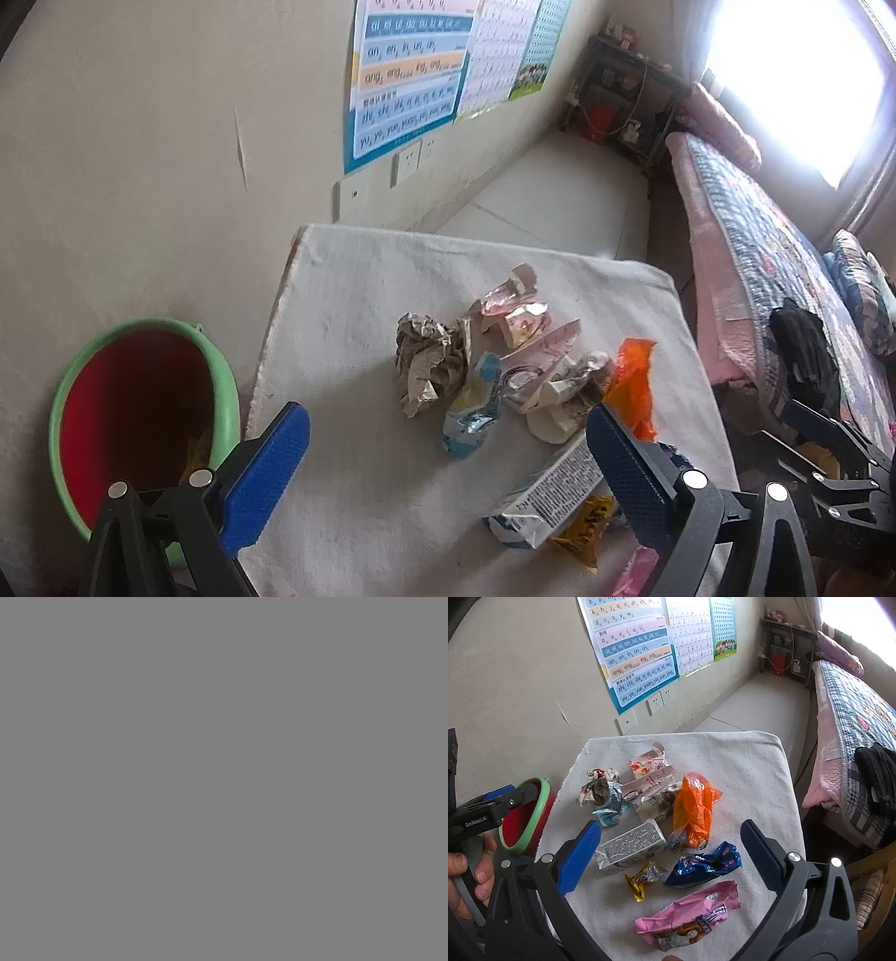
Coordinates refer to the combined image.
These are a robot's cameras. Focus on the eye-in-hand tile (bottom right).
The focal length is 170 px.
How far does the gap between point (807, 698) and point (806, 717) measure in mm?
464

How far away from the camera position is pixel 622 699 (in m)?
0.63

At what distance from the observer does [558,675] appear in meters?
0.39

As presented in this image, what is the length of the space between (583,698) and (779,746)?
61.9cm

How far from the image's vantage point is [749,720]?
113.1 cm

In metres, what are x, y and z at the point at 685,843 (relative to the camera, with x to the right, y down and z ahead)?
(0.021, 0.104, 0.240)

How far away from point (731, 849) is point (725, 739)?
0.26 m

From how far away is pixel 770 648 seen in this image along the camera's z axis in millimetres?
1447

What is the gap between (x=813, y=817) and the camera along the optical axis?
0.32 m

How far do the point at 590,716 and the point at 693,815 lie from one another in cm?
53.4

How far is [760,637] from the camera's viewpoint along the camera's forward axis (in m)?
1.33

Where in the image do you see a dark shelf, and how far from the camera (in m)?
(784, 647), 1.330 m

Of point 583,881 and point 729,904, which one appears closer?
point 729,904

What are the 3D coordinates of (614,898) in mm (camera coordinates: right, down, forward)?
(-93, 211, 220)

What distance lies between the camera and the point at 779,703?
1222mm

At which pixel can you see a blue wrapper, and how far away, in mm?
(704,864), 214 mm

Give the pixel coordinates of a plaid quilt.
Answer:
(854, 714)

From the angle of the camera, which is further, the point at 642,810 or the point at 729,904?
the point at 642,810

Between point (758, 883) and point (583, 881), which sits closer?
point (758, 883)

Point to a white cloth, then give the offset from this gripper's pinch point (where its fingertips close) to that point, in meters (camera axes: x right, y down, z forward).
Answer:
(742, 764), offset (0.151, -0.053, 0.216)

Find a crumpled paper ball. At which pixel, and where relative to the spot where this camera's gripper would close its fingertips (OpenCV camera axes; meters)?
[597,787], offset (-0.137, -0.009, 0.173)

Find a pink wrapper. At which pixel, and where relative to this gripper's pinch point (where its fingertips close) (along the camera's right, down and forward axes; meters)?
(688, 916), offset (0.022, 0.143, 0.029)

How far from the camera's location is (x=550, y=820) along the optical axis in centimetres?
32.8
